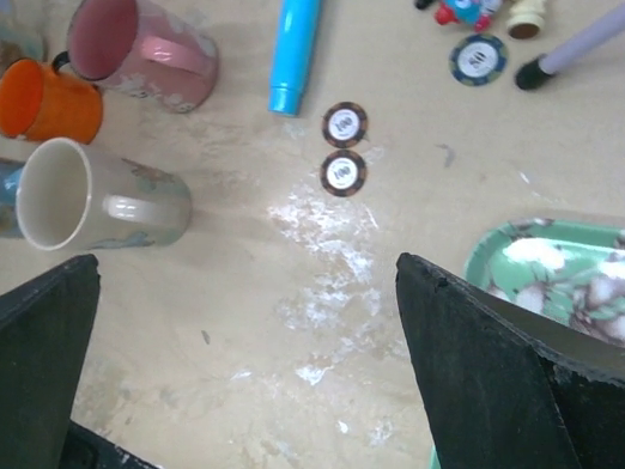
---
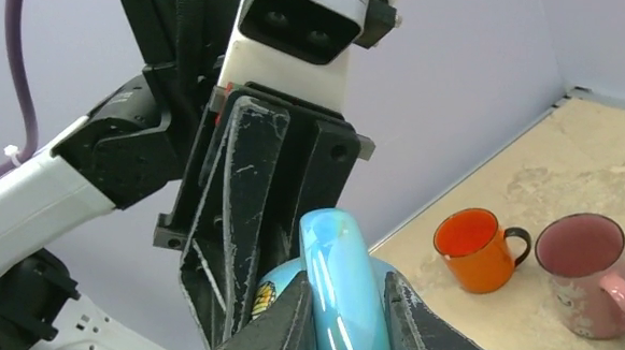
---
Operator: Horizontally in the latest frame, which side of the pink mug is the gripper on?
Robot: left
